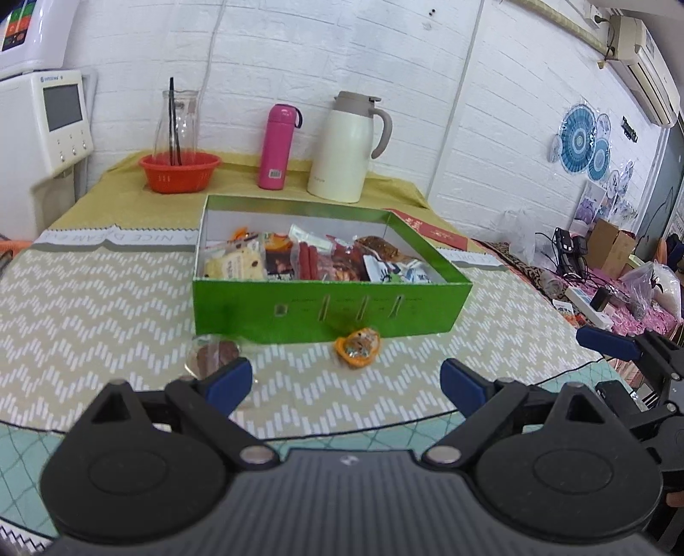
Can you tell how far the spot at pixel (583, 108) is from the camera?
0.918 meters
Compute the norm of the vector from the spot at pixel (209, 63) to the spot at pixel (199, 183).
0.306 meters
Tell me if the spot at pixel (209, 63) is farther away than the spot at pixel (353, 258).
yep
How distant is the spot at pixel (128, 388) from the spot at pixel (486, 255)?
0.685 meters
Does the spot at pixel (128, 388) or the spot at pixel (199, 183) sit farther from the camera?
the spot at pixel (199, 183)
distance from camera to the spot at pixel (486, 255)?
0.651 meters
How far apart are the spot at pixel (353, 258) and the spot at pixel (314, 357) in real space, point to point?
0.133 meters
